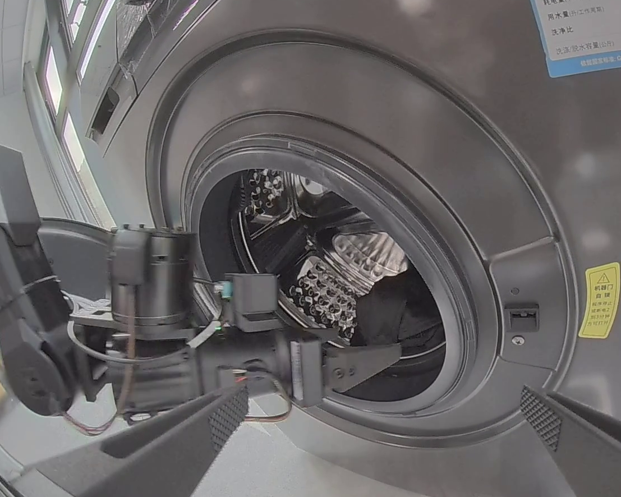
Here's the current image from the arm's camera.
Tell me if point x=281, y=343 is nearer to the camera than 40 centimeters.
yes
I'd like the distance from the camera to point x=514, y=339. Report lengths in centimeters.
15.9 centimeters
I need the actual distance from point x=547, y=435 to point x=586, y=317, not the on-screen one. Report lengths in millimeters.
100 millimeters
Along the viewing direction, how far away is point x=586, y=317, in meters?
0.115 meters
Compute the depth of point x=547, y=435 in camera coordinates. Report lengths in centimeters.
6.2 centimeters
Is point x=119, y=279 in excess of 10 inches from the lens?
no
